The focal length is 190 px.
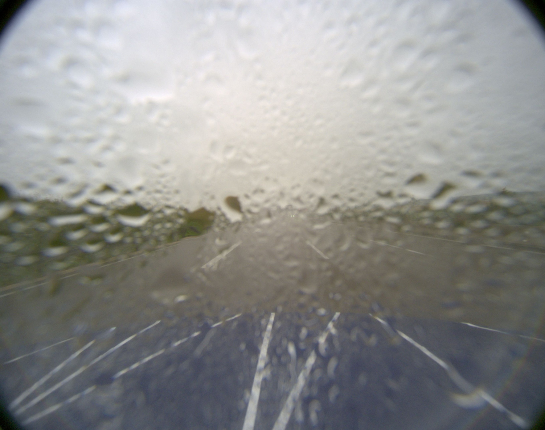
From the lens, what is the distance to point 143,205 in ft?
71.4

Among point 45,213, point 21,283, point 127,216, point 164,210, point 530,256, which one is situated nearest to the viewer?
point 21,283

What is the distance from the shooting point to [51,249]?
9.25m

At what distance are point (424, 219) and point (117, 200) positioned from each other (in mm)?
25161

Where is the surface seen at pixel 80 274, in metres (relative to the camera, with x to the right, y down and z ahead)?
(-6.19, 1.83, 6.13)

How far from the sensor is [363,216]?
22.8 m

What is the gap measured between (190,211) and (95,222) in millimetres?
17821

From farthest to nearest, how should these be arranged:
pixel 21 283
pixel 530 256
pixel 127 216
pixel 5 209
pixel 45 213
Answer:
pixel 127 216 → pixel 45 213 → pixel 5 209 → pixel 530 256 → pixel 21 283

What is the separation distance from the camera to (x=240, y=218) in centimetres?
5546

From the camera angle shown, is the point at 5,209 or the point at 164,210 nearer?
the point at 5,209

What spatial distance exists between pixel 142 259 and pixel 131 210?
528 inches

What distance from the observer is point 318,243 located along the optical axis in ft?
34.9

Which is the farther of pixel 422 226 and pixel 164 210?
pixel 164 210

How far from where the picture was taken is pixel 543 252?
711 centimetres

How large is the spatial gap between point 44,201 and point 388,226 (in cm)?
2549

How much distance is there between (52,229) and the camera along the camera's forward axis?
1025 centimetres

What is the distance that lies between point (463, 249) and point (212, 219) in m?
32.1

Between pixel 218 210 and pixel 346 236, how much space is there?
37.2m

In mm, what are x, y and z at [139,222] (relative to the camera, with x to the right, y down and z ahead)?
(-11715, 442, 16749)

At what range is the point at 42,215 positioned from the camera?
1074 cm

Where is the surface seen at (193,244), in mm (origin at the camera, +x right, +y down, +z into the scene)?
(-5091, 1718, 12164)

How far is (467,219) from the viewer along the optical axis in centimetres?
1081

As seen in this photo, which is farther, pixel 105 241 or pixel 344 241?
pixel 105 241
